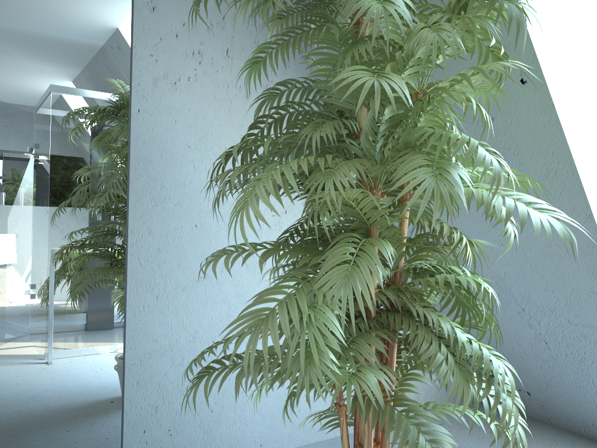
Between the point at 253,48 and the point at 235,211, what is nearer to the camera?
the point at 235,211

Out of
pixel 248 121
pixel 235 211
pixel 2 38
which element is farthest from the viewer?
pixel 248 121

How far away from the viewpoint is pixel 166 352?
2.17 meters

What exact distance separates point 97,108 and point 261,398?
1470 mm

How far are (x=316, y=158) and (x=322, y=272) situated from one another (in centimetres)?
26

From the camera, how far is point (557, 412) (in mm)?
2789

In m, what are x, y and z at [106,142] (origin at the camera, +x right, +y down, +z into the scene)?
(-0.76, -0.32, 2.04)

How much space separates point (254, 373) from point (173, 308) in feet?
3.63

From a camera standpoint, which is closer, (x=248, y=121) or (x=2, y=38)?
(x=2, y=38)

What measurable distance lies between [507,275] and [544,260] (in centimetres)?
25

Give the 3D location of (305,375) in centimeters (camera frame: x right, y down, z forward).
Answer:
(1, 29, 101)

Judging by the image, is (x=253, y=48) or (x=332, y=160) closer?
(x=332, y=160)

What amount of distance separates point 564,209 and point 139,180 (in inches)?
65.7

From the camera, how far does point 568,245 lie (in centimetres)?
206

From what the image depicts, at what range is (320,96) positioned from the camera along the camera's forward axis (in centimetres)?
164

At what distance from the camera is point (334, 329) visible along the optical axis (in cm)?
103

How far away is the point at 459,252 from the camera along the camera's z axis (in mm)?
1407

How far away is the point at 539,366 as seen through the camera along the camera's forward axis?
2.66 m

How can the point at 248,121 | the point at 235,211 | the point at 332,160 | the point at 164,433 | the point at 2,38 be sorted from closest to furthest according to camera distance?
the point at 235,211, the point at 332,160, the point at 2,38, the point at 164,433, the point at 248,121

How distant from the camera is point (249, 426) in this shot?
240 centimetres

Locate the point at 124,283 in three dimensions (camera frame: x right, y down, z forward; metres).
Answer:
(-0.70, 0.24, 2.09)

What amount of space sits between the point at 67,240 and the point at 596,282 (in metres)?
2.08

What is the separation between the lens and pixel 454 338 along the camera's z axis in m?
1.23
